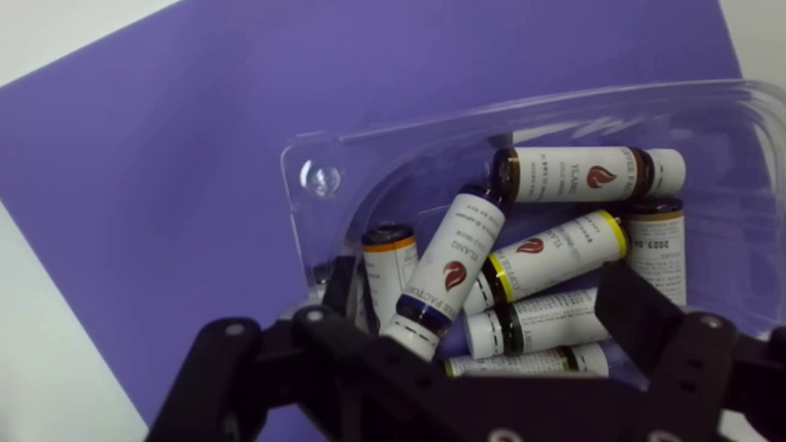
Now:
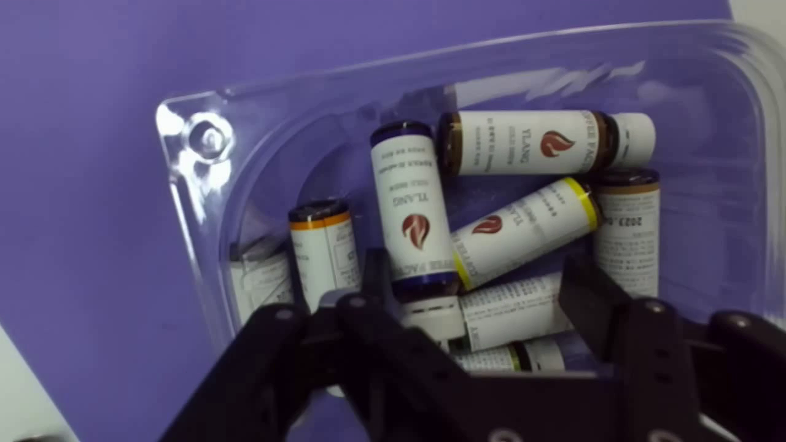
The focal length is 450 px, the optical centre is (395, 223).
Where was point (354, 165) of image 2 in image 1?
[413, 198]
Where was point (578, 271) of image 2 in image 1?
[619, 285]
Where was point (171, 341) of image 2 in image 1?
hidden
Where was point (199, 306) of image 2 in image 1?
hidden
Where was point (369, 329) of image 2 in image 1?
on the gripper
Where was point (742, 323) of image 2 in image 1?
on the gripper
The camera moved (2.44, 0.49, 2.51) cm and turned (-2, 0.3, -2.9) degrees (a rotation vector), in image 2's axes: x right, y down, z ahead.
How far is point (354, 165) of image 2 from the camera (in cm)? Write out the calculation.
Same point in image 1: (413, 198)
Lens distortion: small
Without the rotation = (413, 198) rotated by (2, -0.3, 2.9) degrees = (412, 183)
Shift in x = 412 - 354 = 58 px
Pixels from centre = 412 - 395 = 17 px
Depth = (focal length * move right - pixels from centre * move ahead) / shift = (450 * 2.44 - 17 * 2.51) / 58 = (1098 - 42.67) / 58 = 1055.33 / 58 = 18.2 cm
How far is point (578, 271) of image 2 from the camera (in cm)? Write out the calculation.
Same point in image 1: (619, 285)
Lens distortion: small
Without the rotation = (619, 285) rotated by (2, -0.3, 2.9) degrees = (612, 280)
Shift in x = 612 - 578 = 34 px
Pixels from centre = 612 - 395 = 217 px
Depth = (focal length * move right - pixels from centre * move ahead) / shift = (450 * 2.44 - 217 * 2.51) / 34 = (1098 - 544.67) / 34 = 553.33 / 34 = 16.3 cm
